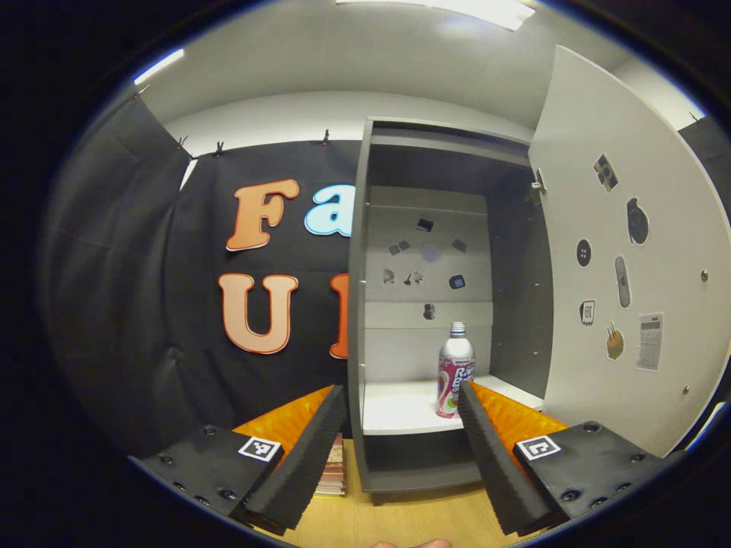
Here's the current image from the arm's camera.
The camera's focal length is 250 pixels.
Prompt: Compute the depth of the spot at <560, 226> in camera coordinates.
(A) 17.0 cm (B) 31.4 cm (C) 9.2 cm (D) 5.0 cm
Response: (B)

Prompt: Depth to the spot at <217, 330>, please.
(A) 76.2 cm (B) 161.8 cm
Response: (A)

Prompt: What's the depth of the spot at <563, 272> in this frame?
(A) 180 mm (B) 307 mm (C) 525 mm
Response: (B)

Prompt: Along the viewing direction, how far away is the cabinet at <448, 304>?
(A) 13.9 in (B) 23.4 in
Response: (B)

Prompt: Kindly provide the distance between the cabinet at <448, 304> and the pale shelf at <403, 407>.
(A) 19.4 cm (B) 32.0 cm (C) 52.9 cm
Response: (B)

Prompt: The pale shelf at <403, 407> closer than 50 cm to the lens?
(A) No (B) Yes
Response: (B)

